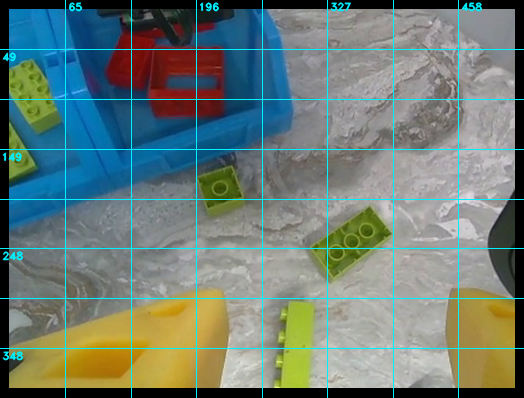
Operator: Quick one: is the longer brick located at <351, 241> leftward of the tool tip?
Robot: no
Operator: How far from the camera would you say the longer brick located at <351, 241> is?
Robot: 15.1 in
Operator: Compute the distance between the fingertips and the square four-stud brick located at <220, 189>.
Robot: 12.2 in
